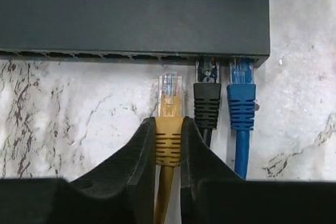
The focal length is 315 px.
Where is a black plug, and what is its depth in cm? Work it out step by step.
Position in the image: (206, 102)
Edge pixels: (194, 102), (219, 102)
Size in the image = 219 - 194 = 25 px
Real size ≈ 1.2 cm
Distance from the camera = focal length * real size / size in the image = 315 * 1.2 / 25 = 15.1 cm
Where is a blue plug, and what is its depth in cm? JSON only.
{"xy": [241, 98], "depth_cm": 14.8}
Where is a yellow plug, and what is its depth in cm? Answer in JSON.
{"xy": [168, 100], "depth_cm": 15.2}
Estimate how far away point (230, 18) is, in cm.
14.6
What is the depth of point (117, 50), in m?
0.14
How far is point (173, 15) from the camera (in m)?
0.15
